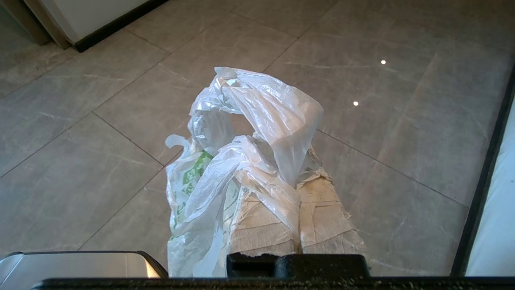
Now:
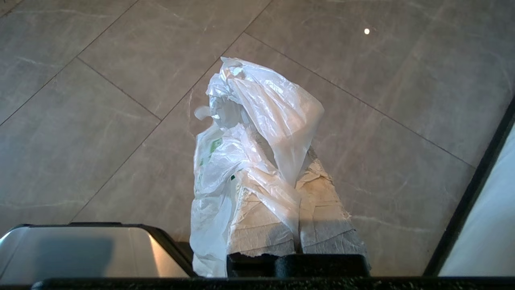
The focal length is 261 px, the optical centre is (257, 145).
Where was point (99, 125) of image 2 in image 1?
[104, 171]
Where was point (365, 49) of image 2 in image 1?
[351, 104]
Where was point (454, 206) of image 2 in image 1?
[455, 246]
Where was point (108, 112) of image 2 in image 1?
[114, 158]
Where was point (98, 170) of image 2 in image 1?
[97, 213]
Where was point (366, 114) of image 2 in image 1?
[357, 159]
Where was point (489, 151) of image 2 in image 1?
[478, 192]
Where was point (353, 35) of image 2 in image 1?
[339, 93]
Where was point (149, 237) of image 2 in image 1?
[145, 262]
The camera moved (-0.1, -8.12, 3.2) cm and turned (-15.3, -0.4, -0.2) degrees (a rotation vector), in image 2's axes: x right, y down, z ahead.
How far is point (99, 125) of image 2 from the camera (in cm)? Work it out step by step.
Same point in image 1: (104, 171)
Lens distortion: small
Corrected for the turn = (104, 171) rotated by (15.3, 0.4, 0.2) degrees = (105, 100)
Parallax in y = 100 - 125 = -25 px
Pixels from centre = 100 - 145 = -45 px
Depth = (focal length * move down - pixels from centre * move ahead) / parallax = (261 * (-8.12) - (-45) * 3.2) / (-25) = (-2119.32 - (-144)) / (-25) = -1975.32 / (-25) = 79.0 cm
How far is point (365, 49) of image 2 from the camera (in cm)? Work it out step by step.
Same point in image 1: (351, 104)
Lens distortion: small
Corrected for the turn = (351, 104) rotated by (15.3, 0.4, 0.2) degrees = (361, 28)
Parallax in y = 28 - 49 = -21 px
Pixels from centre = 28 - 145 = -117 px
Depth = (focal length * move down - pixels from centre * move ahead) / parallax = (261 * (-8.12) - (-117) * 3.2) / (-21) = (-2119.32 - (-374.4)) / (-21) = -1744.92 / (-21) = 83.1 cm
